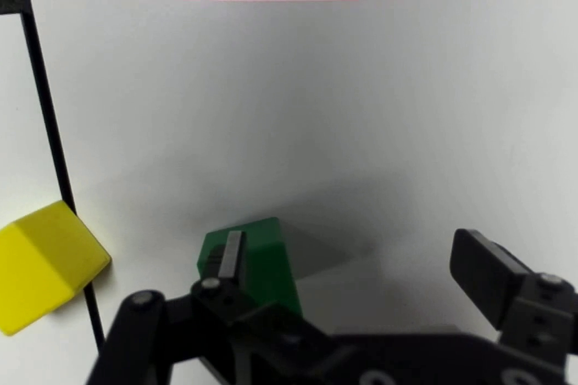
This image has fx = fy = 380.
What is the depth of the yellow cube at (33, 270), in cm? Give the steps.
Actual span ≈ 4.9 cm
Endpoints: (3, 228), (58, 306)
Span in pixels = √((58 − 3)² + (306 − 228)²) = 95 px
Depth = focal length × actual span ÷ span in pixels = 380 × 4.9 ÷ 95 = 19.6 cm
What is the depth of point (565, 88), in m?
0.239
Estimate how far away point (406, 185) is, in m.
0.249
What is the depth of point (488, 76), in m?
0.235
